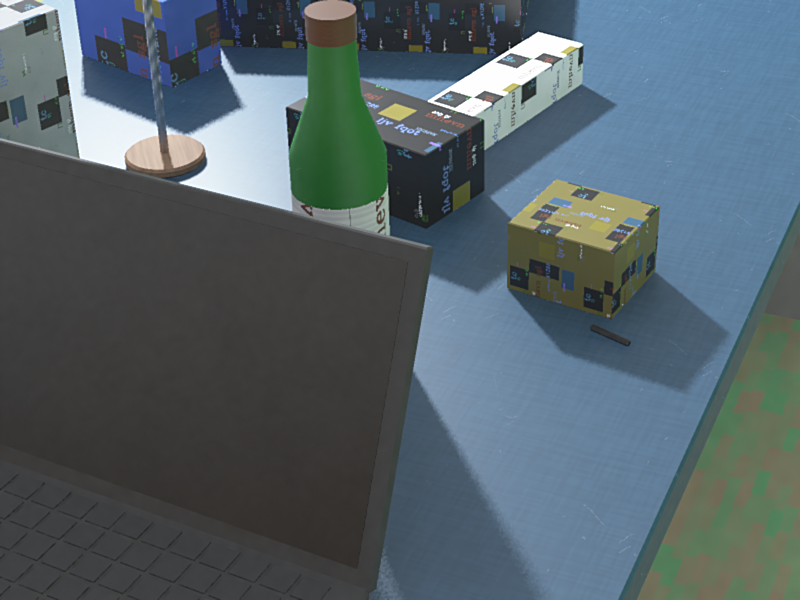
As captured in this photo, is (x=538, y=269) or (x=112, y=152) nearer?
(x=538, y=269)

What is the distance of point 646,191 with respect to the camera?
3.964 feet

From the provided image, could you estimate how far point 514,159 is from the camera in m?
1.26

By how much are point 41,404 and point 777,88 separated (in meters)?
0.72

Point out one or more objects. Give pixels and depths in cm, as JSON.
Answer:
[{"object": "box", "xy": [517, 84], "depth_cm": 128.5}]

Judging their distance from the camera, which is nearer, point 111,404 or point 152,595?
point 152,595

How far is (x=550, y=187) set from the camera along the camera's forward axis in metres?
1.11

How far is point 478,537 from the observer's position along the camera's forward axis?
0.88 metres

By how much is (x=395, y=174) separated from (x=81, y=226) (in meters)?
0.33

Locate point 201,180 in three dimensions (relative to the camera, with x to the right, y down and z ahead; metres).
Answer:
(-0.154, -0.093, 1.241)

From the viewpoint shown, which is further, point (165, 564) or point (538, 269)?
point (538, 269)

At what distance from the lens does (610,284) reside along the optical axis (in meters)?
1.05

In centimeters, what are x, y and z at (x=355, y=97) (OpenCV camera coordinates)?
(-2.6, -12.0, 94.5)

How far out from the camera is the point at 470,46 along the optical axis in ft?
4.67

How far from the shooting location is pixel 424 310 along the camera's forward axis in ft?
3.54

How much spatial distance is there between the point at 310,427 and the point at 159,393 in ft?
0.31

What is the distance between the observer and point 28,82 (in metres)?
1.02

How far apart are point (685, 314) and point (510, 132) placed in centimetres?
29.0
